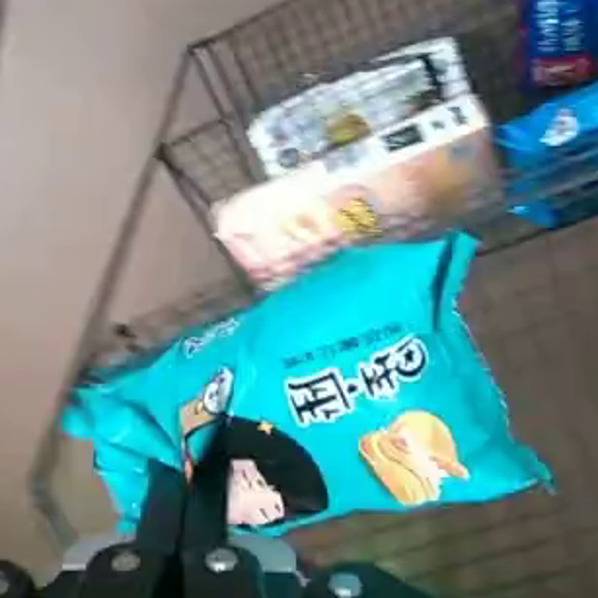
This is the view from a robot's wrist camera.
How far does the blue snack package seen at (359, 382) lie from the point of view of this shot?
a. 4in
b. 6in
b. 6in
